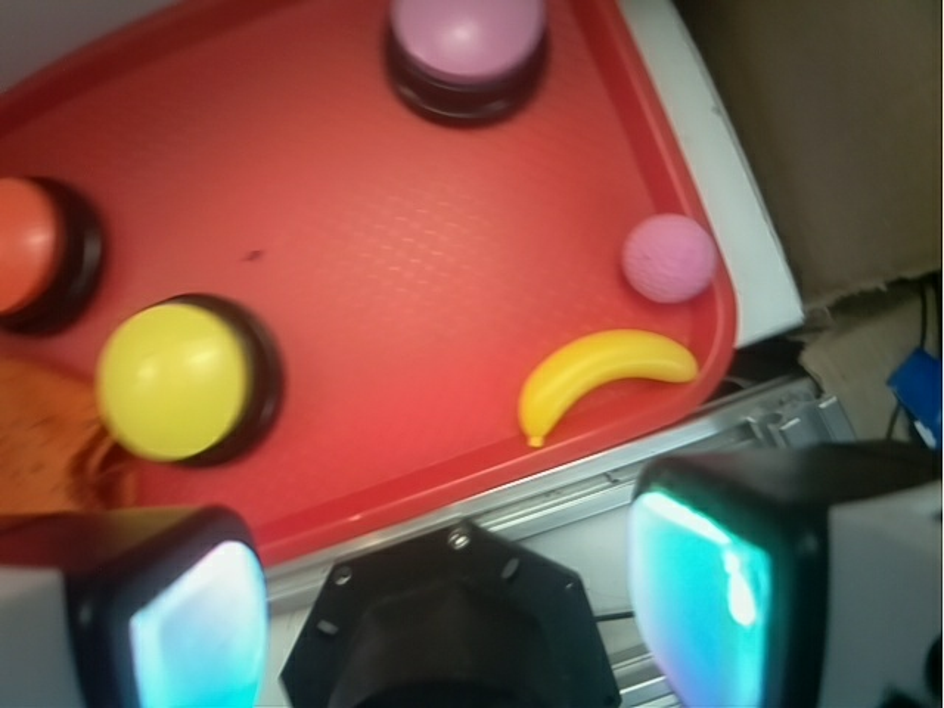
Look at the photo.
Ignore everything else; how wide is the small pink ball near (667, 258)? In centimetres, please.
Around 4.3 cm
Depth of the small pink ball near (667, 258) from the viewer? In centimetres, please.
Around 21.8 cm
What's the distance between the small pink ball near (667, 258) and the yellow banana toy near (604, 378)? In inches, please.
Around 2.4 in
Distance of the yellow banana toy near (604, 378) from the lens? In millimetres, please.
Around 228 mm
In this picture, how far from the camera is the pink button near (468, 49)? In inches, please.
Around 8.6 in
